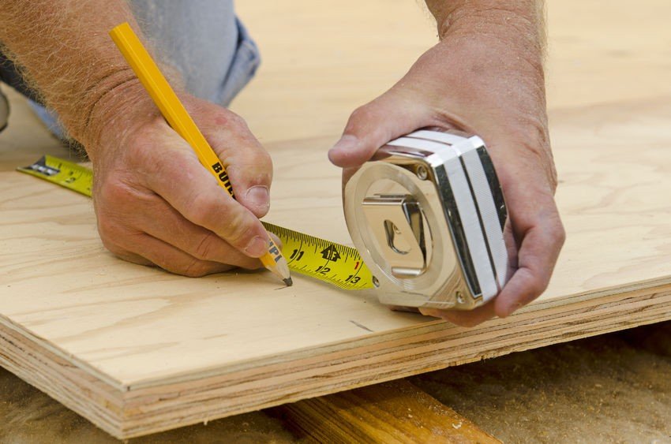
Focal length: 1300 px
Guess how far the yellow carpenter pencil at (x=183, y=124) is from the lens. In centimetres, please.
70
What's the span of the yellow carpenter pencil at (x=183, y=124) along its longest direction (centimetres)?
16
